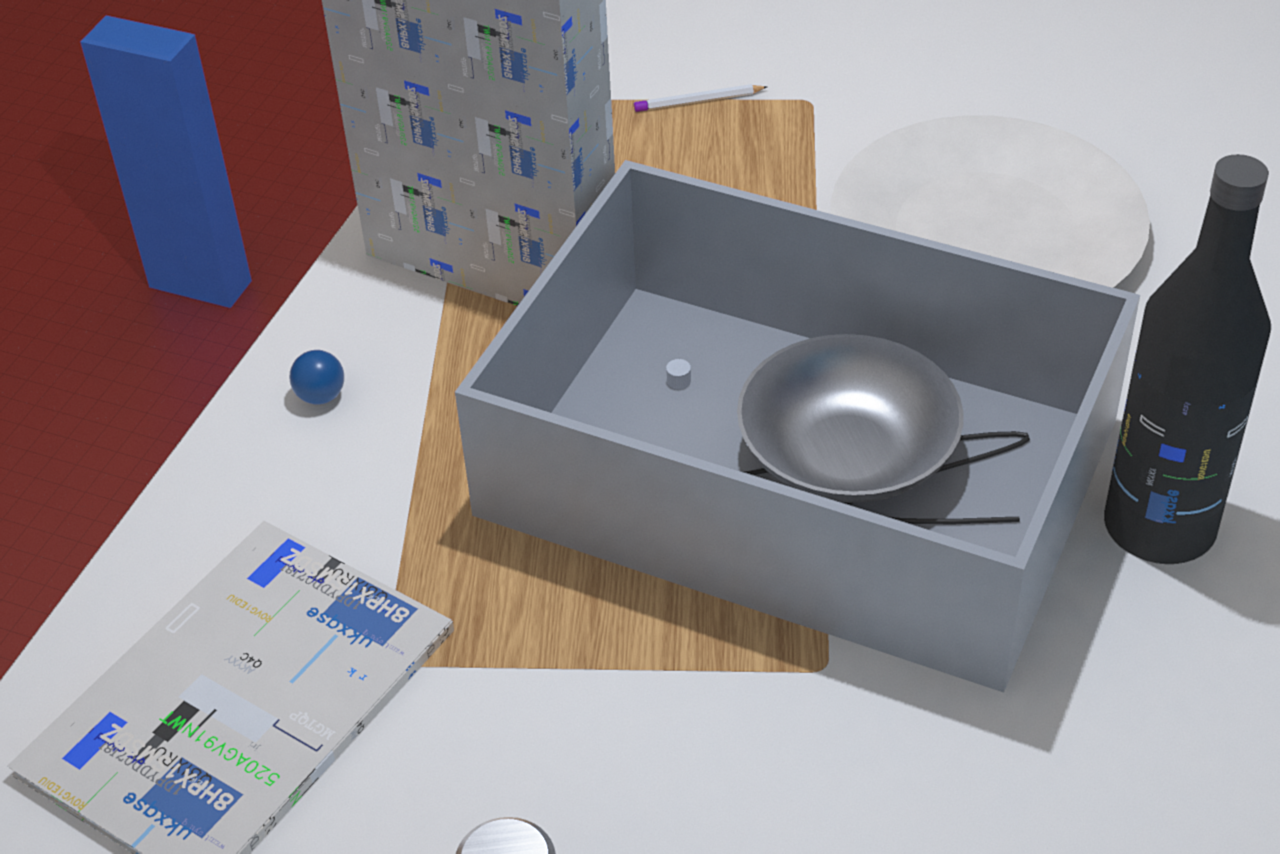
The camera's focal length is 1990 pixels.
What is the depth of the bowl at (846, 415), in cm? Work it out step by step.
Actual span ~ 15.2 cm
Opposite edges: (744, 384), (953, 449)
Span in pixels = sqrt((953 - 744)**2 + (449 - 384)**2) = 219 px
Depth = focal length * actual span / span in pixels = 1990 * 15.2 / 219 = 138.1 cm
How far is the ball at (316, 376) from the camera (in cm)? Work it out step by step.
Actual span ~ 3.8 cm
Opposite edges: (289, 373), (343, 380)
Span in pixels = sqrt((343 - 289)**2 + (380 - 373)**2) = 54 px
Depth = focal length * actual span / span in pixels = 1990 * 3.8 / 54 = 140.0 cm
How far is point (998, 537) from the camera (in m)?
1.339
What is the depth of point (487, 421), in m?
1.293
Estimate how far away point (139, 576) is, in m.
1.345
